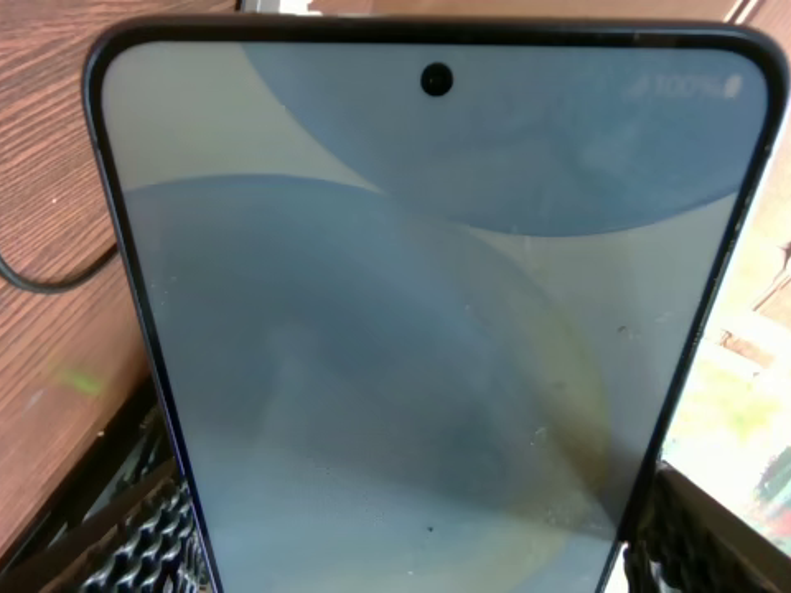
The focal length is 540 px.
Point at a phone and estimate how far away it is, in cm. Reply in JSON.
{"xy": [429, 200], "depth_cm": 6.4}
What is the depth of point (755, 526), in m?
1.23
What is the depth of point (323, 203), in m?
0.06
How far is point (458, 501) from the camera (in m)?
0.09
